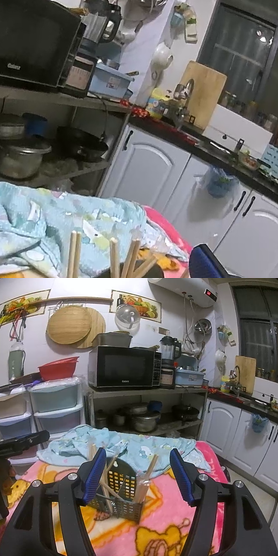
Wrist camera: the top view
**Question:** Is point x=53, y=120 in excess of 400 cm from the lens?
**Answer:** No

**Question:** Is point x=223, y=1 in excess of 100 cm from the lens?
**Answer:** Yes

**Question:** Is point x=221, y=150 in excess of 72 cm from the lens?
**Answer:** Yes

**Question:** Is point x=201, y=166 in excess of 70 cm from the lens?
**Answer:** Yes

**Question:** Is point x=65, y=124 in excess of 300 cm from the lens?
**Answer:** No

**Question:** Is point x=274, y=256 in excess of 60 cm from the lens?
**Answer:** Yes

